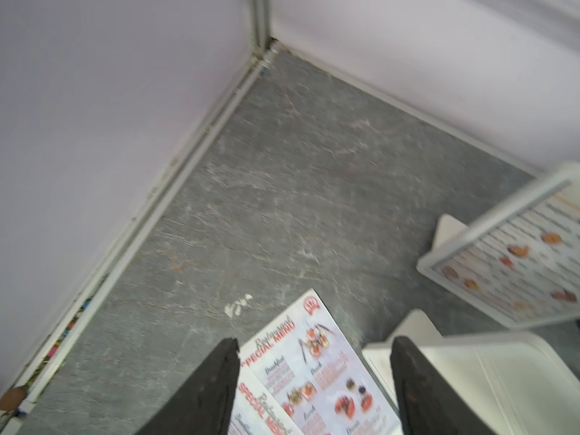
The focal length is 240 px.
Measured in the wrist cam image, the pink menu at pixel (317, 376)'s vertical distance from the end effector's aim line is twenty-four centimetres down.
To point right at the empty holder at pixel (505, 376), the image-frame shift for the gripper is down.
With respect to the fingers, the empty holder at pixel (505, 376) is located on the right.
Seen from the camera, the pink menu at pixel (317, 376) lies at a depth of thirty-two centimetres.
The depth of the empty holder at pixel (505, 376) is eighteen centimetres.
